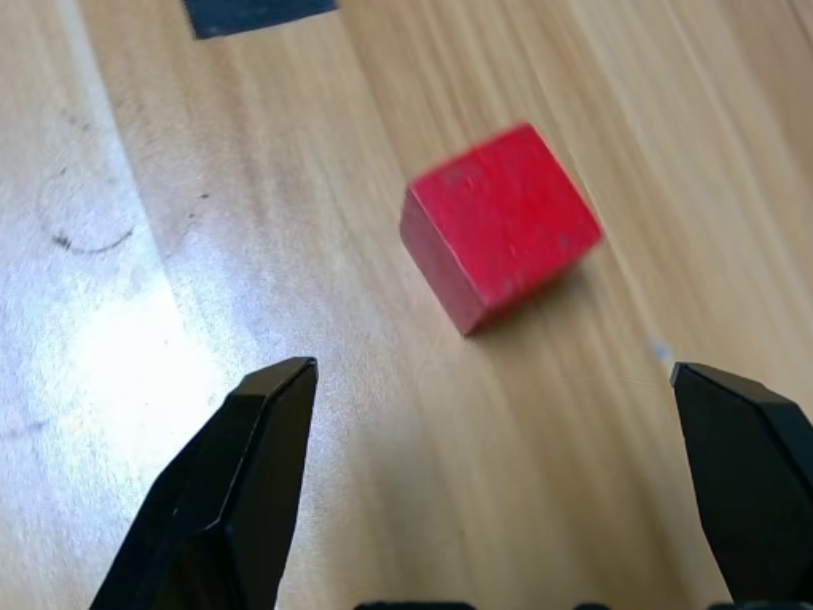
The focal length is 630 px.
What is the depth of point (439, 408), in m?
0.191
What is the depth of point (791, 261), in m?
0.214
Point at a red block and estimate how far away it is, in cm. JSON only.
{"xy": [499, 223], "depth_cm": 16.5}
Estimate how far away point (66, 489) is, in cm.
17.5
